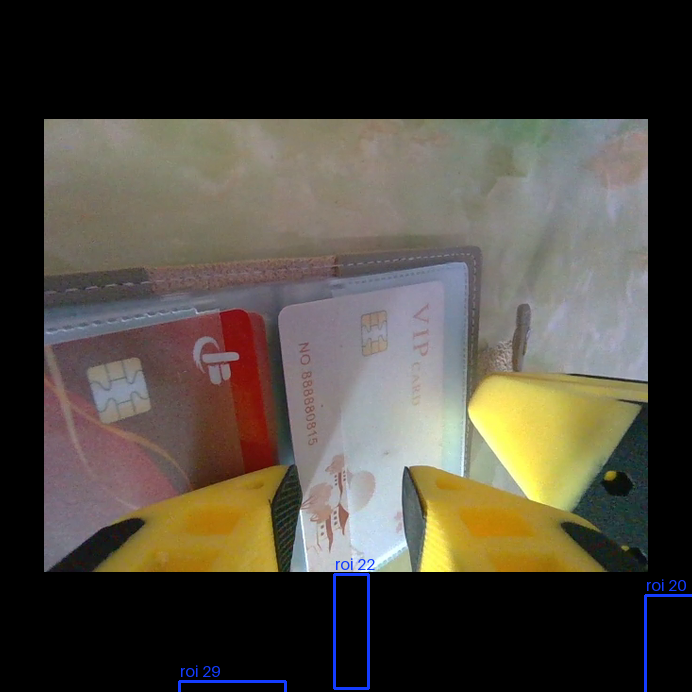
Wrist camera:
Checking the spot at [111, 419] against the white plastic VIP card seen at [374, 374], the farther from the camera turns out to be the white plastic VIP card seen at [374, 374].
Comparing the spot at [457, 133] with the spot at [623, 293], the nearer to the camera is the spot at [457, 133].
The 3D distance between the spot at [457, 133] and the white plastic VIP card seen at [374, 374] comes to 8.4cm.
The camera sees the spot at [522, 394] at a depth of 10.2cm.
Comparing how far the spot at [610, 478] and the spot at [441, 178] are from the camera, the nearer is the spot at [610, 478].
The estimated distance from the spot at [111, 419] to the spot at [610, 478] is 10.8cm.
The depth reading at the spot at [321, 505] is 10.0cm.
